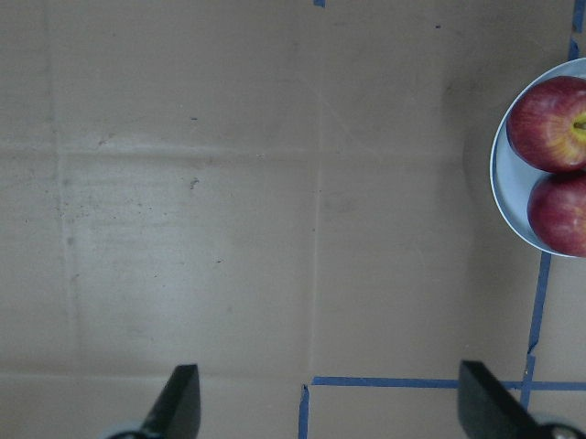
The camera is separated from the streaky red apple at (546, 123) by 32.9 cm.
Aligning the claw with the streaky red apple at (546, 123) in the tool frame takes 18.1 cm right and 11.6 cm up.
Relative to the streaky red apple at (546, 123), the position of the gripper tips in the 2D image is lower.
